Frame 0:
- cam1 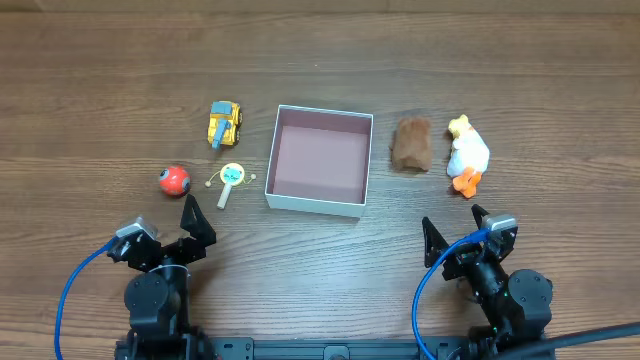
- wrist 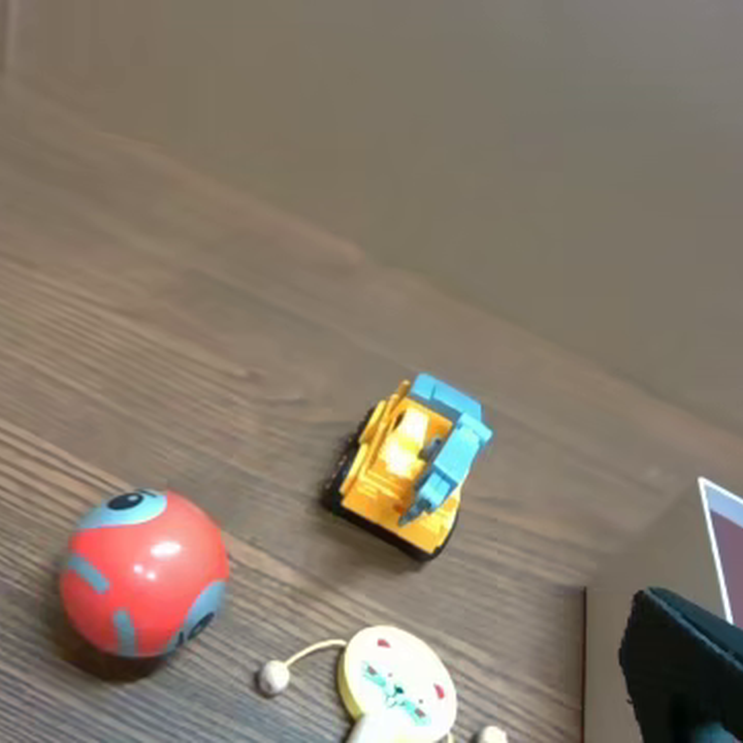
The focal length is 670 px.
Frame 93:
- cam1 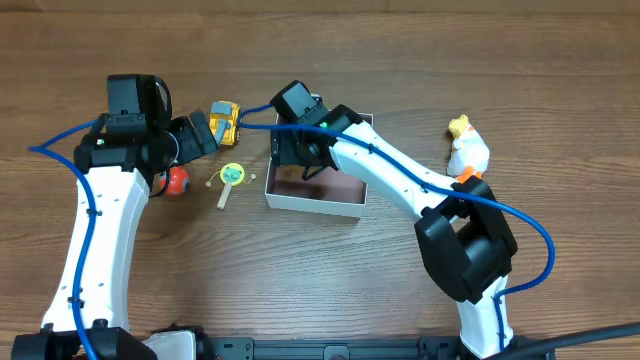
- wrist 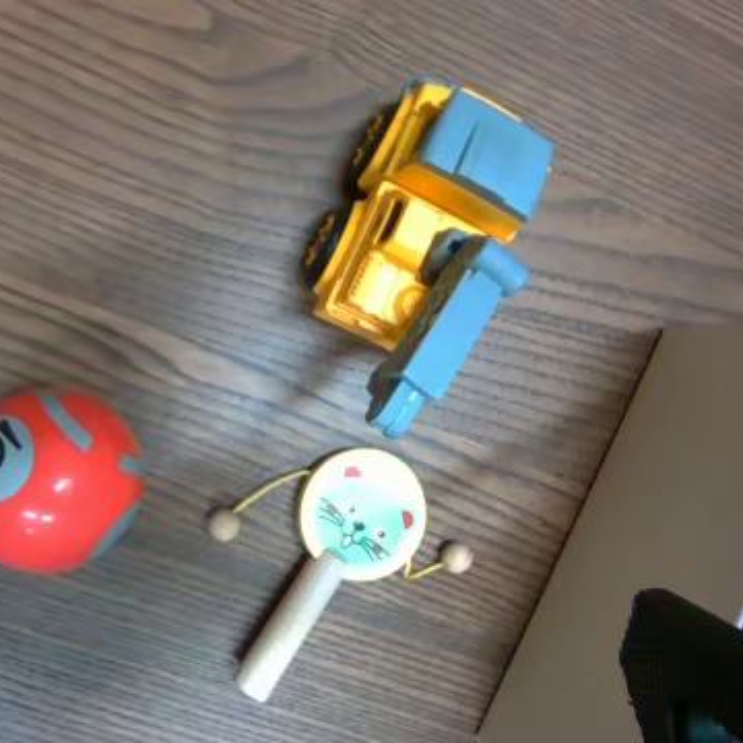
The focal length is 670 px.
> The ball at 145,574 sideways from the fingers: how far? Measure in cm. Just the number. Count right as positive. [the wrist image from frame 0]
-5.3
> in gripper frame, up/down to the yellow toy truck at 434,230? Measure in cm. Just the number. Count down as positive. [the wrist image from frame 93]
-1.8
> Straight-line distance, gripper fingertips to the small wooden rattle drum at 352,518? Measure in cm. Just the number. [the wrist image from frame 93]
16.8
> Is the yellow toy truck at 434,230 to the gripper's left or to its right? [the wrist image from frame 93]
right
